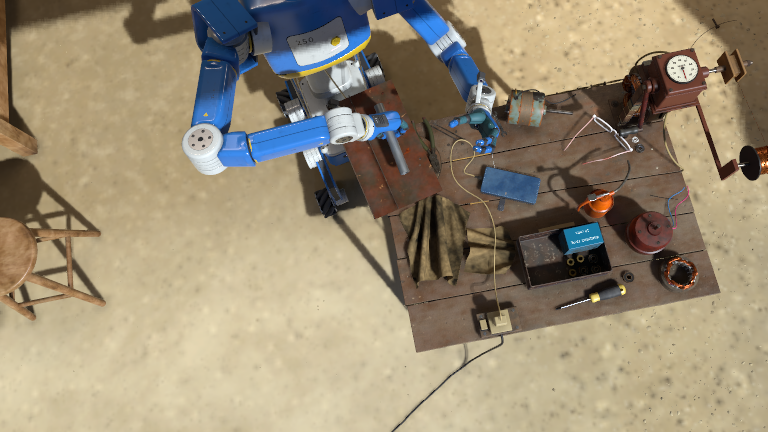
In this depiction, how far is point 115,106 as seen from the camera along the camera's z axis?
9.504ft

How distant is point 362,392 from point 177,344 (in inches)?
31.02

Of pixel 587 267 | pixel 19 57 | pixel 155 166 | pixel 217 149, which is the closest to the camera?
pixel 217 149

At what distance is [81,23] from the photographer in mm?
3023

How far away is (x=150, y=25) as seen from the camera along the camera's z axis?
9.799ft

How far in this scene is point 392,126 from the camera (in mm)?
1580

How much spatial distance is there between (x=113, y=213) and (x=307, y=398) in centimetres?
117.4

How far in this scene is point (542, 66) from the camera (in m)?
2.761

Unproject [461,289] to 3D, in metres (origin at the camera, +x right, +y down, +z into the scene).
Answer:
(0.229, 0.218, 1.877)

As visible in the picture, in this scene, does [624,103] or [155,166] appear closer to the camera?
[624,103]

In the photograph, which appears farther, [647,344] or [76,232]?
[76,232]

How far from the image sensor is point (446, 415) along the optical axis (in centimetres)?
244.0

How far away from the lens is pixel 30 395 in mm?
2601

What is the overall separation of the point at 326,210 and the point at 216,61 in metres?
1.099

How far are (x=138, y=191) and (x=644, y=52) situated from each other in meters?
2.281

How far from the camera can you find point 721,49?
8.886 feet

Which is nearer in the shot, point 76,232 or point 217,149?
point 217,149

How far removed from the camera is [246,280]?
2641 mm

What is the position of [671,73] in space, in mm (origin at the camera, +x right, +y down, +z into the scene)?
(732, -363, 1614)

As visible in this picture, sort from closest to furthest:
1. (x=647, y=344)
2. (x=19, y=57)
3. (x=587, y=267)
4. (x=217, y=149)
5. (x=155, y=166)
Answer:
(x=217, y=149) → (x=587, y=267) → (x=647, y=344) → (x=155, y=166) → (x=19, y=57)

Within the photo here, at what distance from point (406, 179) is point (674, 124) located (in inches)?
59.07

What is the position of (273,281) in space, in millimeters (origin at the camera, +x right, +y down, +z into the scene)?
(-458, 272, 2630)

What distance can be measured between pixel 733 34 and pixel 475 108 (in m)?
1.761
